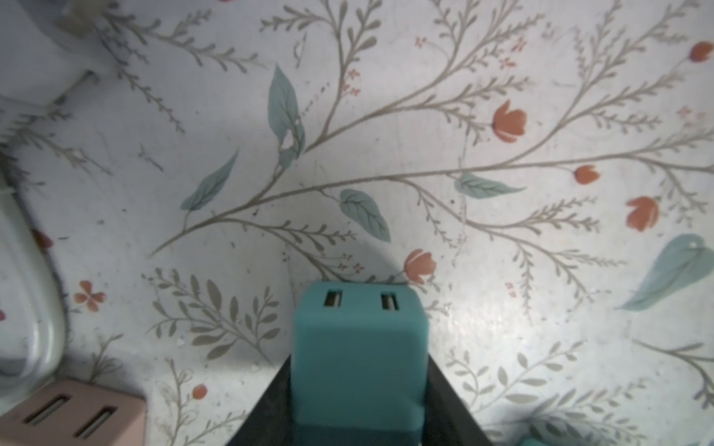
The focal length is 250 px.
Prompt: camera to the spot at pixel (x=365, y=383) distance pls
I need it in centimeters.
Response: 7.1 centimeters.

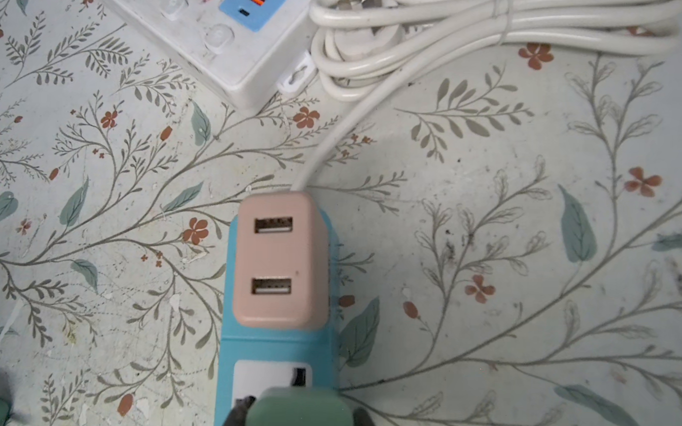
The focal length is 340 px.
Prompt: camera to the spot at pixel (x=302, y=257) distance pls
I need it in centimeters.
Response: 10.1 centimeters.

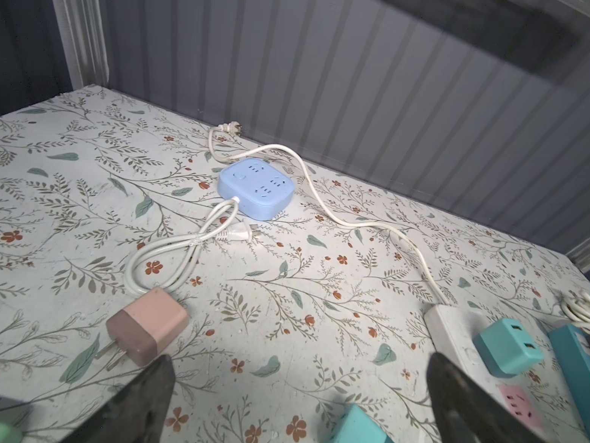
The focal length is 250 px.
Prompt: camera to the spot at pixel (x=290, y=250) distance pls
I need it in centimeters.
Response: 34.6 centimeters.

